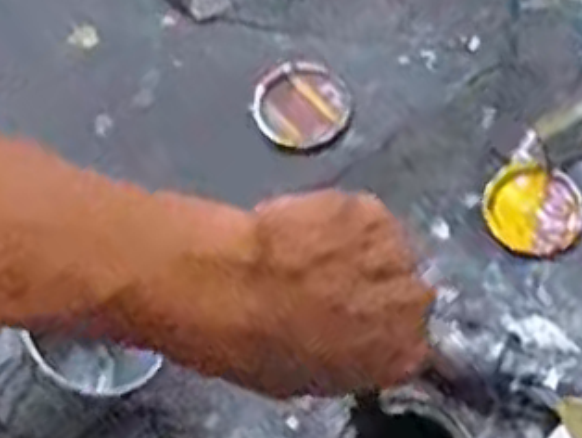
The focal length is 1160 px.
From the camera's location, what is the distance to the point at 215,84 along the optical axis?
2.629 ft

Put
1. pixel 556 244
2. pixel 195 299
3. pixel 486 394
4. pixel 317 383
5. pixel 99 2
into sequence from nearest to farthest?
1. pixel 195 299
2. pixel 317 383
3. pixel 486 394
4. pixel 556 244
5. pixel 99 2

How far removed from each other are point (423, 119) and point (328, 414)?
20.9 cm

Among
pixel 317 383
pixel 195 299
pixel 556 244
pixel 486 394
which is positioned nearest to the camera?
pixel 195 299

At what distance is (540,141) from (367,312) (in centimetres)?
39.0

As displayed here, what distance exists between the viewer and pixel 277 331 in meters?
0.38

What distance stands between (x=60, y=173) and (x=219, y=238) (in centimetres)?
5.9

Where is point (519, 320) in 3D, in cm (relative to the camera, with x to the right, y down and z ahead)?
(14.2, 6.3, 71.5)

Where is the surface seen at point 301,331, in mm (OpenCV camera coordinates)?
(3, 38, 390)

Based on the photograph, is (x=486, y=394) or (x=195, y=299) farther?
(x=486, y=394)

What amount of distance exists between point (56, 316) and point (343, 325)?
0.11 metres

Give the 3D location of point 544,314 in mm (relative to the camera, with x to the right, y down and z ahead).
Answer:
(158, 60, 717)

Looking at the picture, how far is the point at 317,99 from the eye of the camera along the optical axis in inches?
30.88

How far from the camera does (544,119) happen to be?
0.77 metres

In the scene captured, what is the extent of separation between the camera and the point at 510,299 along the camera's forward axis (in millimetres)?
723

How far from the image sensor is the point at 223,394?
69.6 cm

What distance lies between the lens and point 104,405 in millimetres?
694

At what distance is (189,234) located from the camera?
1.173 feet

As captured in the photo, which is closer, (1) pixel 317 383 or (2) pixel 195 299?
(2) pixel 195 299

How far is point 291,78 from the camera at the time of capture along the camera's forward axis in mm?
791

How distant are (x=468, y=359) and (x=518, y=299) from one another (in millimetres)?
84

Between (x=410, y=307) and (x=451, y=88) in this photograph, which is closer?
(x=410, y=307)

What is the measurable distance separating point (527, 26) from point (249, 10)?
0.629 feet
